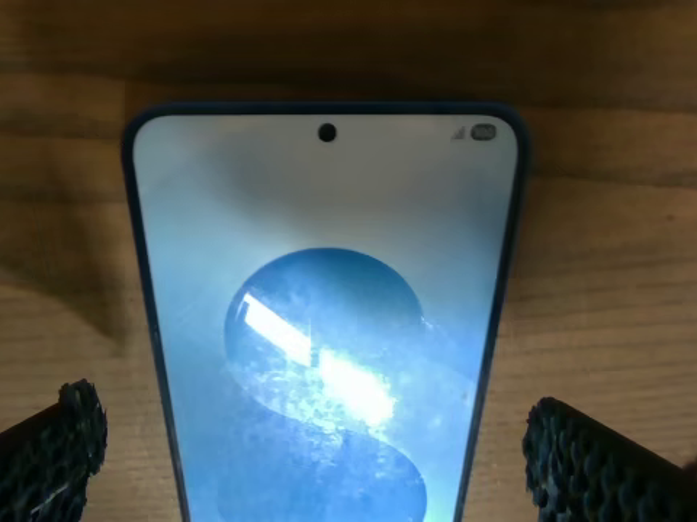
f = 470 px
- Where along the depth axis is the spot at (95,457), counting from the camera, in cm? Roughly is fine. Don't use digits.
- Ten centimetres
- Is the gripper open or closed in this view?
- The gripper is open, with its two fingers held well apart.
- If I drew a straight line from the spot at (95,457) to the phone near (325,290), how long would it be, in cm? Roughly is fine. Don't use digits.
- Six centimetres
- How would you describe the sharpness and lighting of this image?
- The image is somewhat soft and dim, with a bright glare reflected in the middle of the view.
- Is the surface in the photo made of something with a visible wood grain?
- Yes, it is.
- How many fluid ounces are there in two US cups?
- 16 US fluid ounces.
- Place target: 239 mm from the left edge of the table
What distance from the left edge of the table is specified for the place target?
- The place target is specified at 239 mm from the left edge of the table.
- What depth would a depth sensor at the camera report for the phone near (325,290), in cm? Roughly is fine. Don't use digits.
- Ten centimetres
